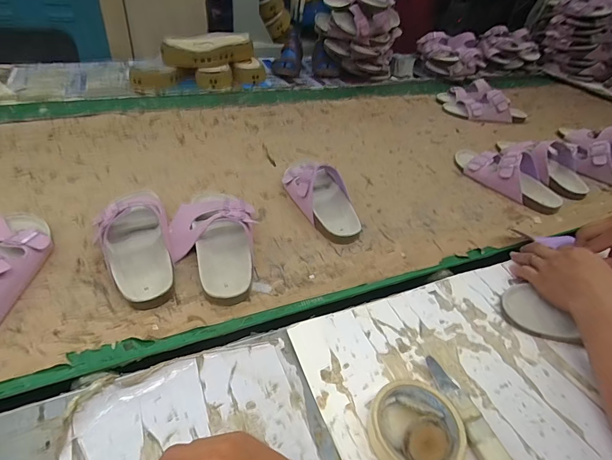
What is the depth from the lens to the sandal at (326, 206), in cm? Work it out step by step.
Opposite edges: (295, 163), (352, 240)
Actual size across the view ≈ 17.0 cm
Size in pixels = √((352 − 295)² + (240 − 163)²) = 96 px
Focal length ≈ 370 px
Distance from the camera = focal length × actual size ÷ size in pixels = 370 × 17.0 ÷ 96 = 65.5 cm
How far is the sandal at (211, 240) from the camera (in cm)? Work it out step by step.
Opposite edges: (218, 193), (218, 303)
Actual size across the view ≈ 16.7 cm
Size in pixels = 303 − 193 = 110 px
Distance from the camera = focal length × actual size ÷ size in pixels = 370 × 16.7 ÷ 110 = 56.2 cm
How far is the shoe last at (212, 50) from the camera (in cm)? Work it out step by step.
Opposite edges: (160, 55), (253, 45)
Actual size across the view ≈ 28.9 cm
Size in pixels = √((253 − 160)² + (55 − 45)²) = 94 px
Distance from the camera = focal length × actual size ÷ size in pixels = 370 × 28.9 ÷ 94 = 113.8 cm
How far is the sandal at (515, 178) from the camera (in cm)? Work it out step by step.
Opposite edges: (457, 151), (563, 204)
Actual size across the view ≈ 25.9 cm
Size in pixels = √((563 − 457)² + (204 − 151)²) = 119 px
Distance from the camera = focal length × actual size ÷ size in pixels = 370 × 25.9 ÷ 119 = 80.5 cm
